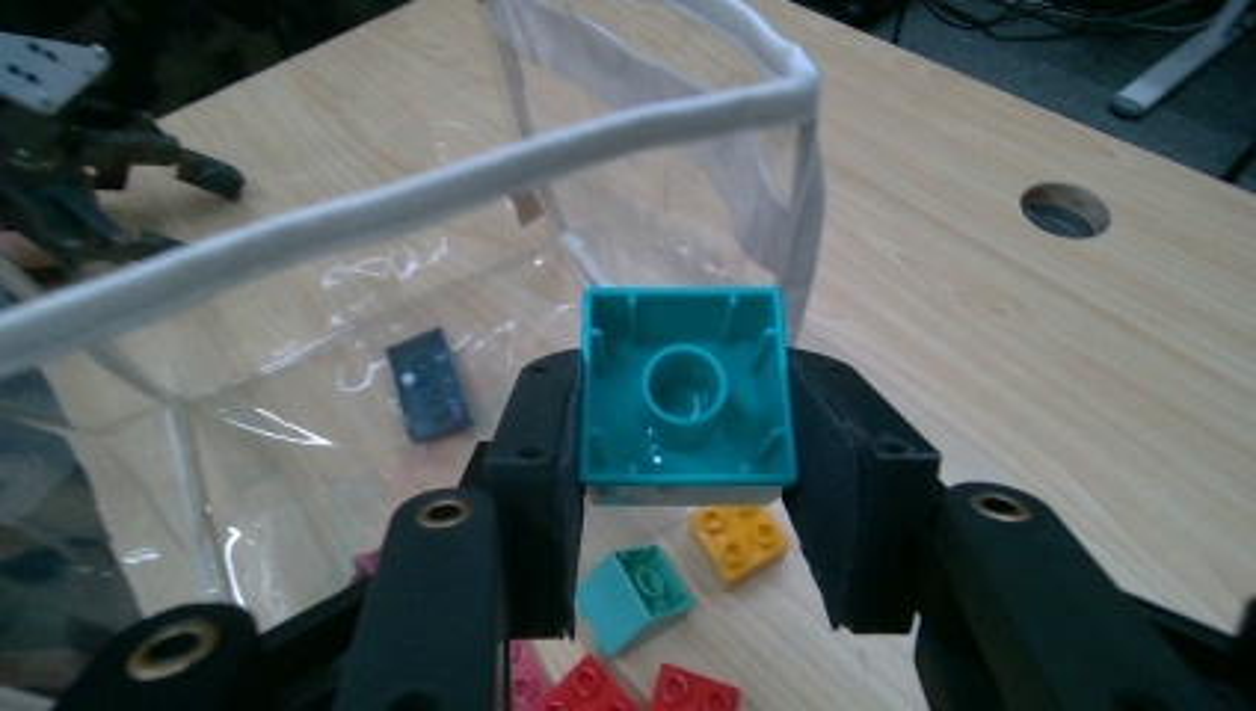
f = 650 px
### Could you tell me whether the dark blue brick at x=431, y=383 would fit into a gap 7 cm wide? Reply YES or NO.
YES

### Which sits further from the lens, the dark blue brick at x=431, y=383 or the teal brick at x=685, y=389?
The dark blue brick is the more distant one.

